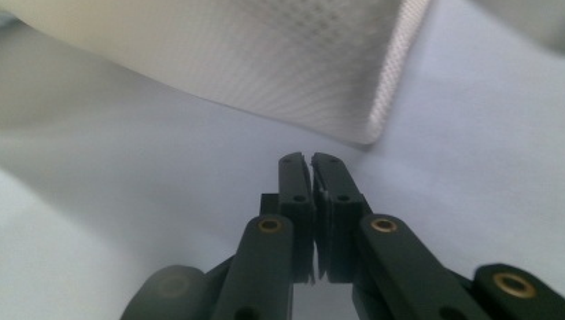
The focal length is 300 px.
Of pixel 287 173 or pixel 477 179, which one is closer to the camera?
pixel 287 173

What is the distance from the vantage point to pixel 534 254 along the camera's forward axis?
0.116m

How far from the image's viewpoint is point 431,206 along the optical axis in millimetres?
133

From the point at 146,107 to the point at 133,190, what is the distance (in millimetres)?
64

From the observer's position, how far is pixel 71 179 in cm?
16.8

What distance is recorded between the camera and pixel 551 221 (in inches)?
4.84

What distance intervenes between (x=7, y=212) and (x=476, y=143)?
25.0 centimetres

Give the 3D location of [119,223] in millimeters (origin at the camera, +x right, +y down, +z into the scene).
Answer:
(-81, 31, 148)

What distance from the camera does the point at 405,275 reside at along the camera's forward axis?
0.053 m

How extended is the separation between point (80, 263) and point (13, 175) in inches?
3.40

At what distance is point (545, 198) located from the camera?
129 mm

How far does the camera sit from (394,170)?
146 mm

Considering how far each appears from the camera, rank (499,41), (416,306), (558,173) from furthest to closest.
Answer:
1. (499,41)
2. (558,173)
3. (416,306)

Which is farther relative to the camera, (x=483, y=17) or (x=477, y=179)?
(x=483, y=17)

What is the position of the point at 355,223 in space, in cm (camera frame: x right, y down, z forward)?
(1.8, 1.6, 7.5)

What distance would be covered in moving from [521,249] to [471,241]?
0.060ft

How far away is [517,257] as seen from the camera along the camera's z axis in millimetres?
116

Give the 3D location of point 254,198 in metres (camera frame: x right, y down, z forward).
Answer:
(-0.013, 0.018, 0.140)

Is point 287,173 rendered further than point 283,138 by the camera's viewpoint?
No

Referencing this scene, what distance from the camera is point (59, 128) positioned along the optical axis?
19.5cm

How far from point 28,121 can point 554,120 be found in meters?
0.320

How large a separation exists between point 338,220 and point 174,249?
9.1 cm

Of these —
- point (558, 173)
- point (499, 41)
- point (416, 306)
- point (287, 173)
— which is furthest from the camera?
point (499, 41)
